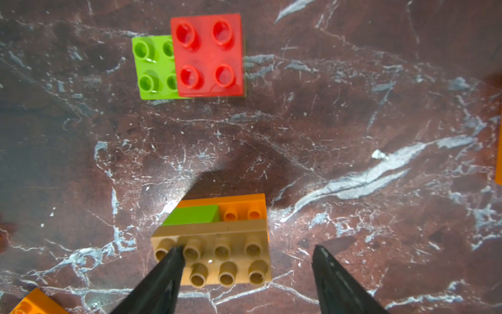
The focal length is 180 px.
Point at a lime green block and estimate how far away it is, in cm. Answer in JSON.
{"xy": [199, 214], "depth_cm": 11.0}
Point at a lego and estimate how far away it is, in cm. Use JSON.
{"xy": [206, 36], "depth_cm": 7.9}
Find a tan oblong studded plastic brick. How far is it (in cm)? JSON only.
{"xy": [229, 245], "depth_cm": 9.0}
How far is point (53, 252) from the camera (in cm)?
15.4
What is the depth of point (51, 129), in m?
0.126
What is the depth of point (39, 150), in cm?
13.1
